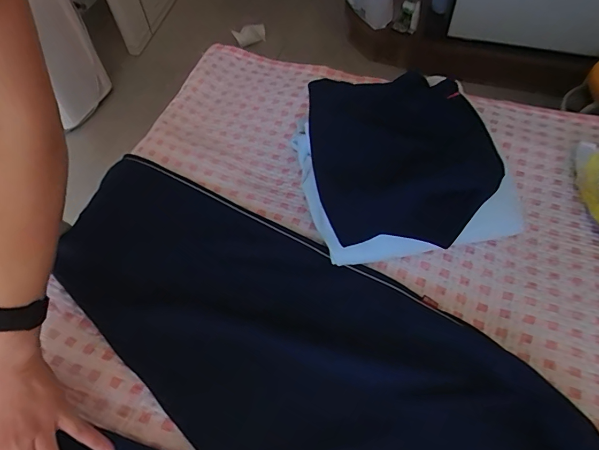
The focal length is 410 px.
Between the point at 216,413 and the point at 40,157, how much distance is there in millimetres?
301

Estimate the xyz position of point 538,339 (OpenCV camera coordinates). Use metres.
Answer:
(0.277, 0.132, 0.480)

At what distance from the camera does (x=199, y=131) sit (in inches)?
27.41

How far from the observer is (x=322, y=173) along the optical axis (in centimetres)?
53.1

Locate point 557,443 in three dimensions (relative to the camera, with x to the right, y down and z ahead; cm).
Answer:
(24.2, 20.5, 38.8)

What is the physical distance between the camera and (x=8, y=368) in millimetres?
371

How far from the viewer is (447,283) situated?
529mm

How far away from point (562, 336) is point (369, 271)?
23.2 cm

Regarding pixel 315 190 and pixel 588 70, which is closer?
pixel 315 190

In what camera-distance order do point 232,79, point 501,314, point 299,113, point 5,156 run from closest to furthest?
point 5,156, point 501,314, point 299,113, point 232,79

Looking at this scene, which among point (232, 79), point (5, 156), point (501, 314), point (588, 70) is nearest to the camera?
point (5, 156)

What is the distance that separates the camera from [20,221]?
1.062 feet

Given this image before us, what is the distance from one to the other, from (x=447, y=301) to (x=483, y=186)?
147mm

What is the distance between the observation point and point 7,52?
0.872 feet

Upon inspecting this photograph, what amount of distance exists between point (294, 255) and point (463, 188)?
22.1cm

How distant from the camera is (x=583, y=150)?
2.030 feet

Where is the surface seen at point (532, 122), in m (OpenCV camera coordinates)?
(0.385, -0.169, 0.683)

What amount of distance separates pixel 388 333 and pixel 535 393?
0.153m

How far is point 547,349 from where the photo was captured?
18.61 inches

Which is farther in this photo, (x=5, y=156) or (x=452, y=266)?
(x=452, y=266)

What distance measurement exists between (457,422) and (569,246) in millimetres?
302

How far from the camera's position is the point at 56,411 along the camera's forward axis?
38.6 cm

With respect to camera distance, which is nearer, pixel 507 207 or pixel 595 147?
pixel 507 207
